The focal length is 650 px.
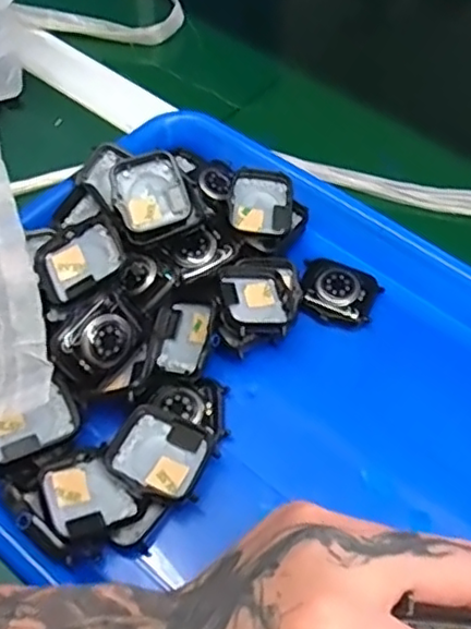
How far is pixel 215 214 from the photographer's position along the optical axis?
1.260ft

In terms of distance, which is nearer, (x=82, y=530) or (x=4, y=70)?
(x=82, y=530)

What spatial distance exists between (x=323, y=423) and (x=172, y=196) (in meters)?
0.148

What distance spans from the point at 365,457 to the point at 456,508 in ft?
0.164

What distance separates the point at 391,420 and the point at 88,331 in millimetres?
163

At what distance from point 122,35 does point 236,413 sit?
0.323m

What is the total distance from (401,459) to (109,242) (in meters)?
0.187

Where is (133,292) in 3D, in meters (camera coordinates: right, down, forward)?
(-0.053, -0.012, 0.350)

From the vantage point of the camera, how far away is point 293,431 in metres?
0.346

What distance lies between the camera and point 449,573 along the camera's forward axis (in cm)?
19.6

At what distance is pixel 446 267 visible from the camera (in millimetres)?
368

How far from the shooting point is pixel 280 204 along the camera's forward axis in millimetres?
386

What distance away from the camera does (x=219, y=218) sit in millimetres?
382

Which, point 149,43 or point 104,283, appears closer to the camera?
point 104,283

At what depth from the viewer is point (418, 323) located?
0.368m

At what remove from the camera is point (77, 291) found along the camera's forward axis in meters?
0.336

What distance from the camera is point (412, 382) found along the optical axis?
358mm

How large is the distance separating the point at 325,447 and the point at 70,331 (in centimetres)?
14.0

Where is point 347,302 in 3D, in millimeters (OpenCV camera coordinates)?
(63, -7, 363)

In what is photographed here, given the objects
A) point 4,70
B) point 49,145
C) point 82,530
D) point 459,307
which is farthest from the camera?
point 49,145

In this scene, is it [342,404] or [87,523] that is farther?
[342,404]

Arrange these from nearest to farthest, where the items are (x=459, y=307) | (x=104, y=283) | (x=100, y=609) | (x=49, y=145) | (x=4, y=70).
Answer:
(x=100, y=609) < (x=104, y=283) < (x=459, y=307) < (x=4, y=70) < (x=49, y=145)

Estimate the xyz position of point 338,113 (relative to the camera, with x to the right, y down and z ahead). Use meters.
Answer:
(0.321, -0.628, 1.964)
